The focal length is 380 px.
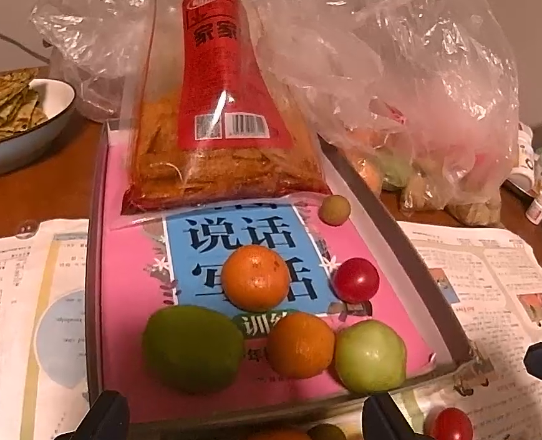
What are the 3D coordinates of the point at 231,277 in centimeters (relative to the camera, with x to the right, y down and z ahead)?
(-2.3, 3.4, 22.6)

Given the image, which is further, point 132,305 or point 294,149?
point 294,149

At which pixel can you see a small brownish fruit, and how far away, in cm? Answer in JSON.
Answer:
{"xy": [333, 210], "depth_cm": 32.3}

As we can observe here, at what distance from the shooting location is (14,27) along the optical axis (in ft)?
2.997

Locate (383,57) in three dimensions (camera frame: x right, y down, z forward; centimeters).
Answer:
(10.4, -15.5, 32.5)

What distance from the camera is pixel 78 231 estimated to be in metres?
0.278

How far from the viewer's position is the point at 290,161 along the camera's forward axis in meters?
0.328

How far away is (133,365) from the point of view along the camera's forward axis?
0.193 meters

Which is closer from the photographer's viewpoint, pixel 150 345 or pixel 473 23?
pixel 150 345

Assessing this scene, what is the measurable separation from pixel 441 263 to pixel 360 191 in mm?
103

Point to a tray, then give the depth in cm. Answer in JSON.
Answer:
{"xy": [429, 298], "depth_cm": 26.0}

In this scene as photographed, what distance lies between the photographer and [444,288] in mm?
314

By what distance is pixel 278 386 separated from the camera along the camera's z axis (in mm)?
202

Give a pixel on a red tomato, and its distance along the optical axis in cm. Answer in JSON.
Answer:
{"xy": [355, 278], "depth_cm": 25.3}

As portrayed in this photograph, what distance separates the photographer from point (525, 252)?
41.0cm

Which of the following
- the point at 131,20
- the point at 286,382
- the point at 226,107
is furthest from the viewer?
the point at 131,20

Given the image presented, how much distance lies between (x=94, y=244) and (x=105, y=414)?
6.56 inches

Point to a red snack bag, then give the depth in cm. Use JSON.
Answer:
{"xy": [220, 130], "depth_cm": 29.5}

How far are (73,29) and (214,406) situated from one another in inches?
16.03

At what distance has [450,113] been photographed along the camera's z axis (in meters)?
0.326

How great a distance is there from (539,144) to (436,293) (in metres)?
0.765
